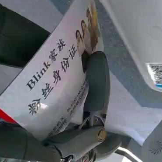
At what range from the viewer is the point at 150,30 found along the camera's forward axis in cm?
9.3

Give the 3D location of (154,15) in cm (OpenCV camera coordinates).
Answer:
(3.3, -3.0, 8.6)

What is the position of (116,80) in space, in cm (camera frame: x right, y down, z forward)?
(33.8, -0.3, 180.0)

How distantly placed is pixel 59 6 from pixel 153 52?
4.416 ft

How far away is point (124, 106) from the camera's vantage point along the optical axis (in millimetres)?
2200

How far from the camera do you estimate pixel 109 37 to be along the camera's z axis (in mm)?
1340

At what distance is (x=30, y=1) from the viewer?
4.756ft

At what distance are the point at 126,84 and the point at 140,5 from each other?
5.623 feet

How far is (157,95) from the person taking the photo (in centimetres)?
164.7

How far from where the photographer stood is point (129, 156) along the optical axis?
3066mm

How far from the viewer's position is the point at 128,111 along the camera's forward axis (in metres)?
2.27

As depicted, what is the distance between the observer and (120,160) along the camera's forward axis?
118.29 inches

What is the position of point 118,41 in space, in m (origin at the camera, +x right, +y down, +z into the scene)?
(0.263, -0.277, 1.328)

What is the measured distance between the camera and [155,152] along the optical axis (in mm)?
1135
